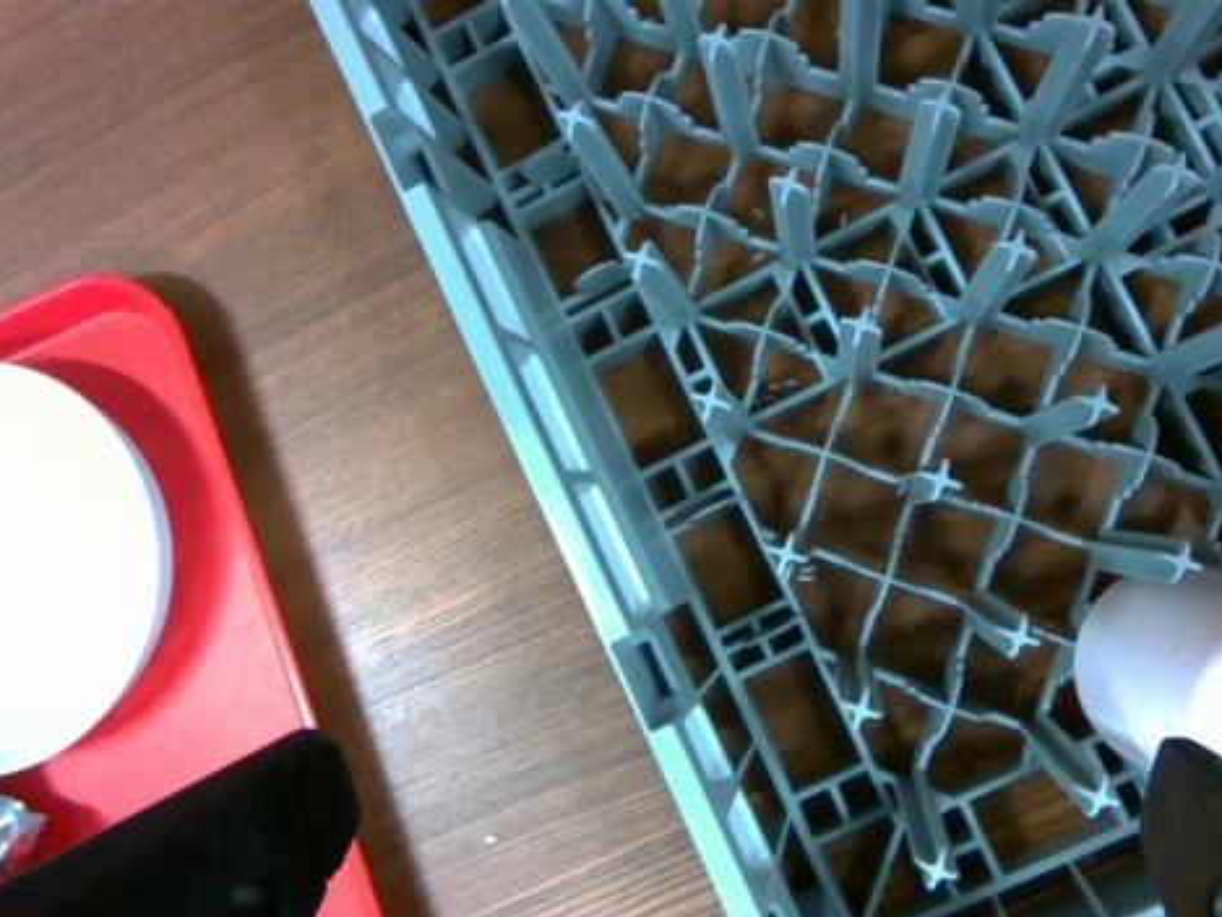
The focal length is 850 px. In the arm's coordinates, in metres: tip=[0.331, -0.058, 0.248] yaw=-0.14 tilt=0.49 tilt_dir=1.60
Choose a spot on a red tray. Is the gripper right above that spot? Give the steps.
Red tray: at (217, 699)
Spot straight below the gripper: (797, 590)
Offset right in the picture ≈ -0.263 m
Offset up in the picture ≈ -0.055 m
Picture right, in the arm's axes = (cos(yaw), sin(yaw)) = (cos(-0.14), sin(-0.14)) = (0.990, -0.140)
Picture up, in the arm's axes = (-sin(yaw), cos(yaw)) = (0.140, 0.990)
Move = offset right × picture right + offset up × picture up = -0.263 × (0.990, -0.140) + (-0.055) × (0.140, 0.990) = (-0.268, -0.018) m
Target = tip + move = (0.331, -0.058) + (-0.268, -0.018) = (0.063, -0.076) m
Distance to move = √((-0.268)² + (-0.018)²) = 0.269 m
Lined up (within 0.02 m)? 0.269 ≥ 0.02, so no
